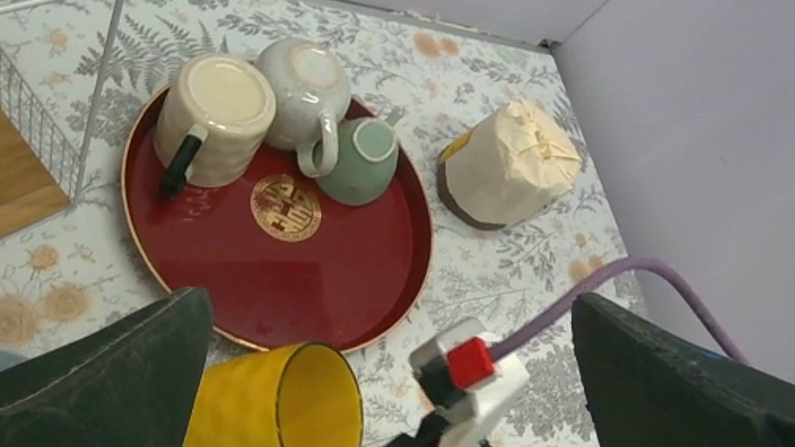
the yellow cup at (276, 417) lateral position vs fingertips (inches) ... left 2.6
the pale green mug at (361, 177) lateral side vs the fingertips ... left
the pale green mug at (361, 177) approach-axis distance ahead of gripper (inches) ... 13.2
